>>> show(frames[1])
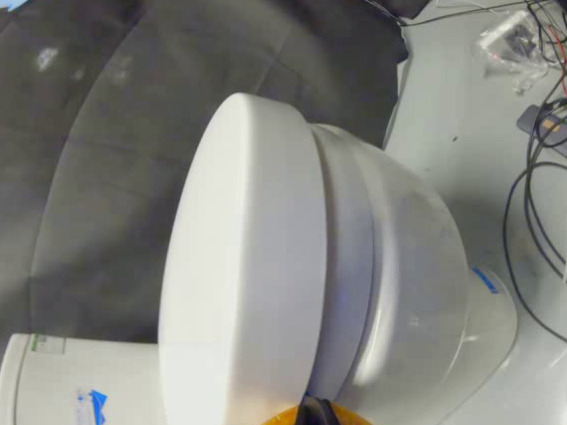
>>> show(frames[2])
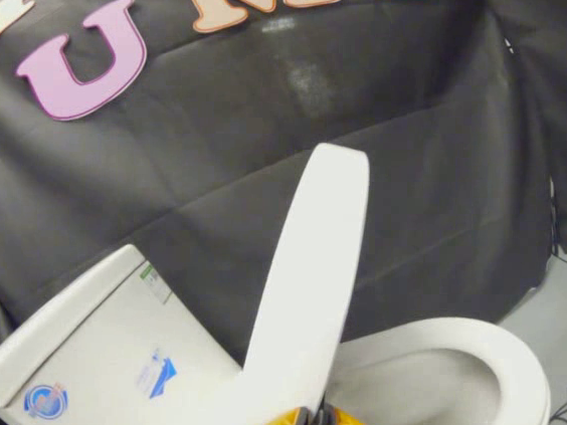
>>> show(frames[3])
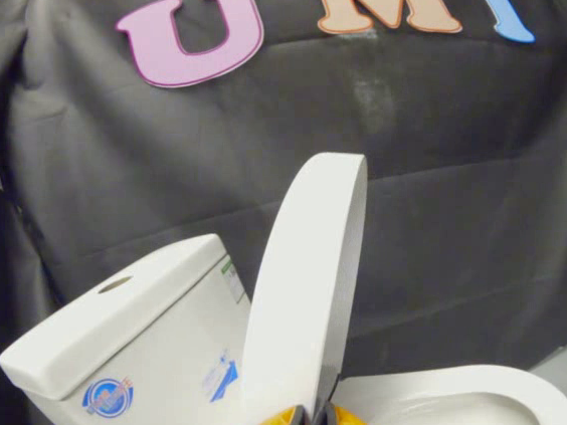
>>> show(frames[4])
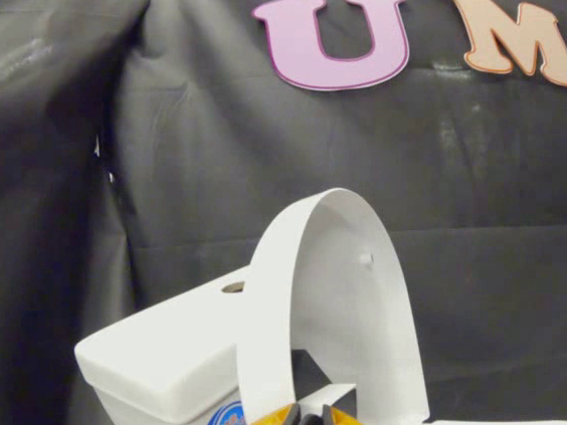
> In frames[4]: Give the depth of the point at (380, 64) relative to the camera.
22.0 in
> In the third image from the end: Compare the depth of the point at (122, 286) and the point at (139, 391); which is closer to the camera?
The point at (139, 391)
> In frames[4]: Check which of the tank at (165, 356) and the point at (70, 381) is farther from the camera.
The point at (70, 381)
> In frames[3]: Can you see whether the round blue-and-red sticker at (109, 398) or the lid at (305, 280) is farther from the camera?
The round blue-and-red sticker
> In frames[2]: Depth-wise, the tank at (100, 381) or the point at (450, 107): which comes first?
The tank at (100, 381)
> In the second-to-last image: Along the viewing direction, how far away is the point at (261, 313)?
5.0 in
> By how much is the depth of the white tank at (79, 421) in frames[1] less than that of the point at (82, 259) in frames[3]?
11.8 in
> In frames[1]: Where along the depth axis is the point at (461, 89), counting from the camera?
20.8 in
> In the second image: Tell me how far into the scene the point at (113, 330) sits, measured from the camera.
13.7 in
